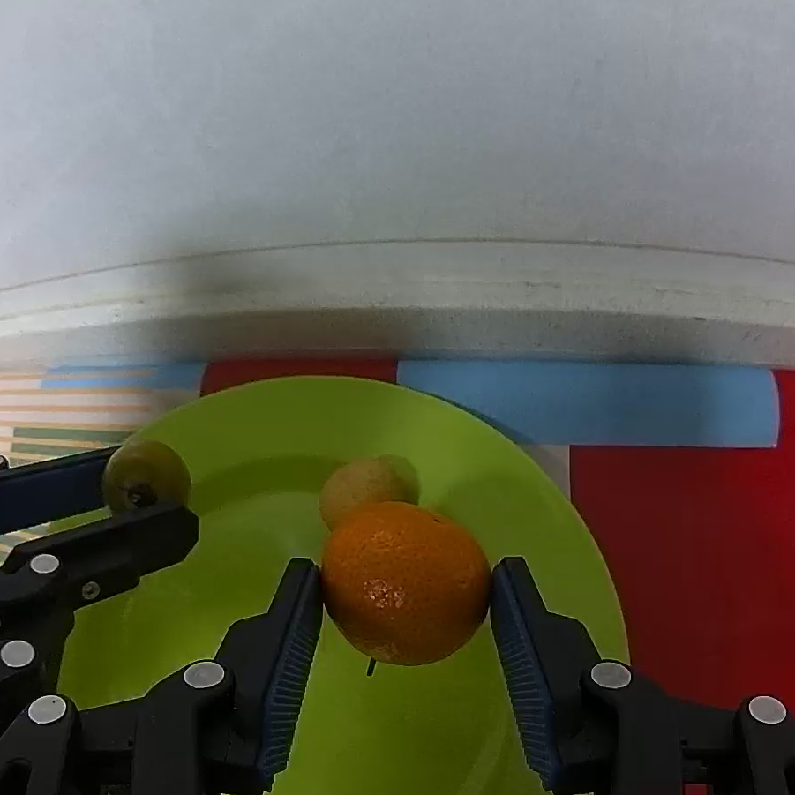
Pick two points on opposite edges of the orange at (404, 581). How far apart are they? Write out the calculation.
Actual span ≈ 3.4 cm
Endpoints: (395, 664), (413, 505)
Span in the image = √((413 - 395)² + (664 - 505)²) = 160 px
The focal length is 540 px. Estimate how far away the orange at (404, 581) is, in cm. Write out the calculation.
Distance from the camera = focal length · actual span / span in the image = 540 · 3.4 / 160 = 11.5 cm
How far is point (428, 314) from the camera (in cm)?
19.9
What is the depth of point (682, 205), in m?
0.159
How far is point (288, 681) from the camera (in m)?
0.080
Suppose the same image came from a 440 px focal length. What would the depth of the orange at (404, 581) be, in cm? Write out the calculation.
Distance from the camera = focal length · actual span / span in the image = 440 · 3.4 / 160 = 9.3 cm
